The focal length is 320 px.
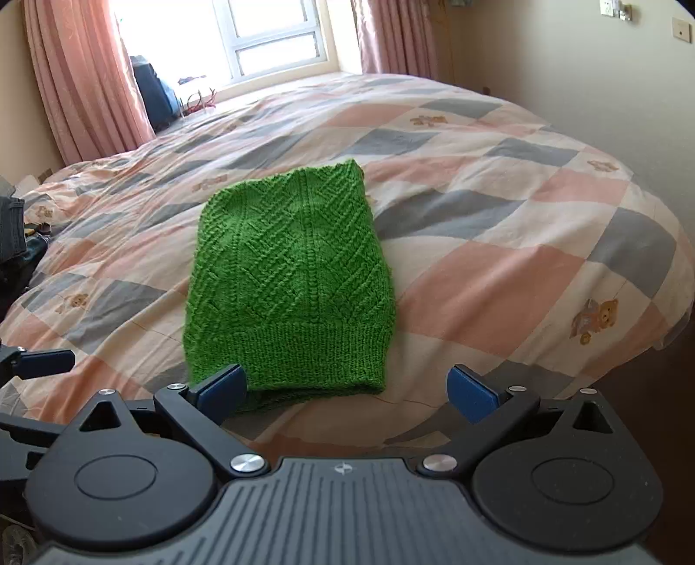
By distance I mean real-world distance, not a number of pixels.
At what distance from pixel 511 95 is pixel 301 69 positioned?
5.675ft

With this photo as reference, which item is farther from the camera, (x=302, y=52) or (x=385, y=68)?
(x=302, y=52)

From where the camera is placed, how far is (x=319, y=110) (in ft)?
2.847

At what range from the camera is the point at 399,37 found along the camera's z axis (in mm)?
1545

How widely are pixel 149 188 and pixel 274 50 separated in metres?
2.320

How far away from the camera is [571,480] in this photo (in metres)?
0.041

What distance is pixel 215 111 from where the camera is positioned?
1901 mm

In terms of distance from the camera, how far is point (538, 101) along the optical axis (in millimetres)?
1375

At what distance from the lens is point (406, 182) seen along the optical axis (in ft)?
1.389

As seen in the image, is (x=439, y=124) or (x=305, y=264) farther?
(x=439, y=124)

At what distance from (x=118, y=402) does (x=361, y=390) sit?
193 mm

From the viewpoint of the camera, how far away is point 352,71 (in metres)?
2.097

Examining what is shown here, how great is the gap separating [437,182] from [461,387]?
1.232 feet

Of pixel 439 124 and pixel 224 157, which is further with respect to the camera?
pixel 224 157

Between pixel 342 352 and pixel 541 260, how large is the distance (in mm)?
213

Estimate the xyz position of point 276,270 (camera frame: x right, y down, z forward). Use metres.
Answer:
(-0.059, -0.021, 0.275)

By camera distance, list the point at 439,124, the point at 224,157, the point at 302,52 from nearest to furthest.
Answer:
the point at 439,124 < the point at 224,157 < the point at 302,52

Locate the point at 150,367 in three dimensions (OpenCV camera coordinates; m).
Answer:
(-0.194, 0.072, 0.275)

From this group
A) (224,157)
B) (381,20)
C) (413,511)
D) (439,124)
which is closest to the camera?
(413,511)

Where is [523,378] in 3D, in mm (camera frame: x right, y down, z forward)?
(167, 78, 263)

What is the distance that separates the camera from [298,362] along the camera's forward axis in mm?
233

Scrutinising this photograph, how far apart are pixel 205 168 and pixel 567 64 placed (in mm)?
1725

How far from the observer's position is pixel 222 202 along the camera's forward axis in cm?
36.2
